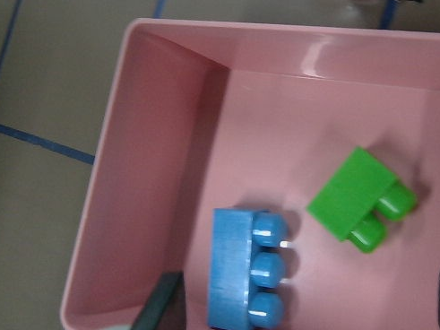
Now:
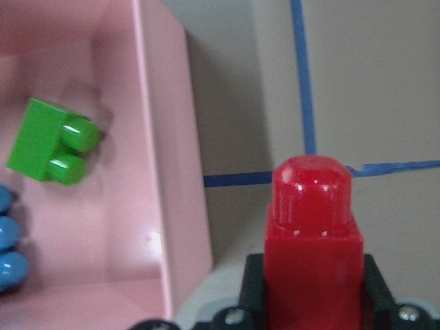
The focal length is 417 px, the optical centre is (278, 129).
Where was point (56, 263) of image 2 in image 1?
[313, 320]
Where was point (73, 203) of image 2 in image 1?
[353, 266]
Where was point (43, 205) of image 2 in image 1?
[316, 254]
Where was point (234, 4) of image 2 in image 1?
out of view
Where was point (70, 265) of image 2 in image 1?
out of view
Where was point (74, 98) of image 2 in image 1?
[389, 151]
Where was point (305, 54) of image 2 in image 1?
out of view
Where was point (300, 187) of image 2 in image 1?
out of view
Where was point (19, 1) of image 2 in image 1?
[411, 49]
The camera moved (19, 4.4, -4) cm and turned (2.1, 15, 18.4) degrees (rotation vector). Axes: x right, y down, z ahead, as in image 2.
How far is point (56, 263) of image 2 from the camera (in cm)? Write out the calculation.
In image 1: (313, 320)
Lens distortion: small
With the camera's turn undone = (313, 320) rotated by (-2.1, -15, -18.4) degrees = (267, 334)
Disparity in x = 267 − 56 = 211 px
Pixels from centre = 267 − 278 = -11 px
Depth = (focal length × move right − pixels from centre × move ahead) ÷ disparity = (417 × 19 − (-11) × (-4)) ÷ 211 = (7923 − 44) ÷ 211 = 7879 ÷ 211 = 37.3 cm
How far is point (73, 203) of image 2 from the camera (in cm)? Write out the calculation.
In image 1: (353, 266)
Lens distortion: small
With the camera's turn undone = (353, 266) rotated by (-2.1, -15, -18.4) degrees = (286, 266)
Disparity in x = 286 − 73 = 213 px
Pixels from centre = 286 − 278 = 8 px
Depth = (focal length × move right − pixels from centre × move ahead) ÷ disparity = (417 × 19 − 8 × (-4)) ÷ 213 = (7923 − (-32)) ÷ 213 = 7955 ÷ 213 = 37.3 cm
